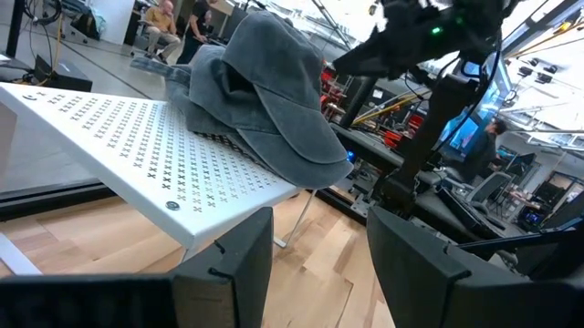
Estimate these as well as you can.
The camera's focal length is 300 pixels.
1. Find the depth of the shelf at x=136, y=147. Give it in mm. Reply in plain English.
237 mm from the camera.
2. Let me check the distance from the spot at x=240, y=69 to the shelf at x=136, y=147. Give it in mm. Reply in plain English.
Just about 131 mm.
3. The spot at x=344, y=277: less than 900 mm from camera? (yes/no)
yes
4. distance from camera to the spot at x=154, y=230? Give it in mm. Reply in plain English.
Looks like 372 mm.
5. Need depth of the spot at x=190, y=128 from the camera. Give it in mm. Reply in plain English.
That's 317 mm.
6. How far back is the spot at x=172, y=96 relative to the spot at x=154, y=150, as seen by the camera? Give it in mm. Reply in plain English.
Something like 85 mm.
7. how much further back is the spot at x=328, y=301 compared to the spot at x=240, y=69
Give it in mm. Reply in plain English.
Approximately 88 mm.
